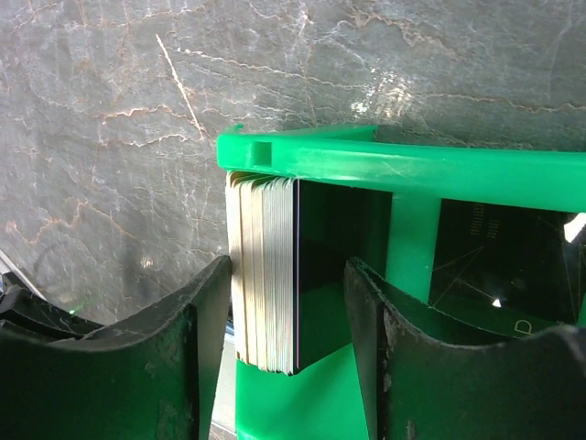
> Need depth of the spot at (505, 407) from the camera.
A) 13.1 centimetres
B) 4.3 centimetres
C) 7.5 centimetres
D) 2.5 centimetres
B
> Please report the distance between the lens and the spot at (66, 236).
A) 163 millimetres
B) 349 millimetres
B
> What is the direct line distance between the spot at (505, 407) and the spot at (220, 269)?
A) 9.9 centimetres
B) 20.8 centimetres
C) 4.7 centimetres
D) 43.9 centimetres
A
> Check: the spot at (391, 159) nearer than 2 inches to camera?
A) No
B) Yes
A
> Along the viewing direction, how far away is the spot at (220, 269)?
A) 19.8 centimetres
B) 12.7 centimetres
B
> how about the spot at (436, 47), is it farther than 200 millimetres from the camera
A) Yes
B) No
B
